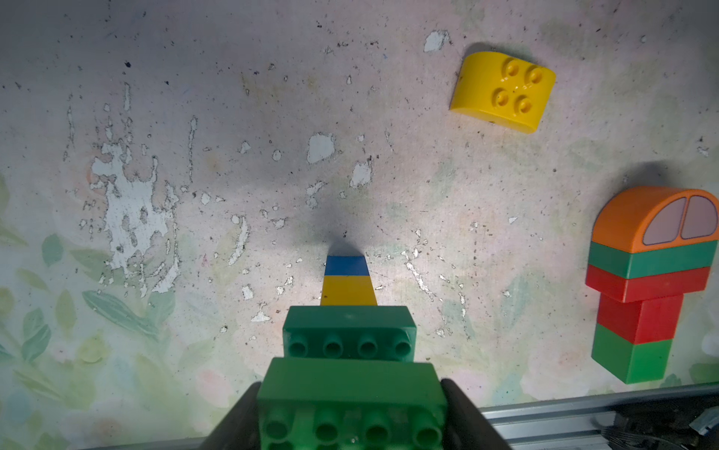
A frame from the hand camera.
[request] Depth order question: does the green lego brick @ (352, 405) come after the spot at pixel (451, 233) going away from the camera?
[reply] no
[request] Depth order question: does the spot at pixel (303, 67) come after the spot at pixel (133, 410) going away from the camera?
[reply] no
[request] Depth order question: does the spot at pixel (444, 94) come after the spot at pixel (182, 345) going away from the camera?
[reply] no
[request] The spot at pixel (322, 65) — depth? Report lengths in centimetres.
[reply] 17.0 cm
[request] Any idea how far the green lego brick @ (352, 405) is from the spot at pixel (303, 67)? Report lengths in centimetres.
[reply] 18.5 cm
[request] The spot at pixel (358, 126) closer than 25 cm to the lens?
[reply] yes
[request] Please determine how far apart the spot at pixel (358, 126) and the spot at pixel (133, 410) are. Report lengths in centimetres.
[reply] 32.3 cm
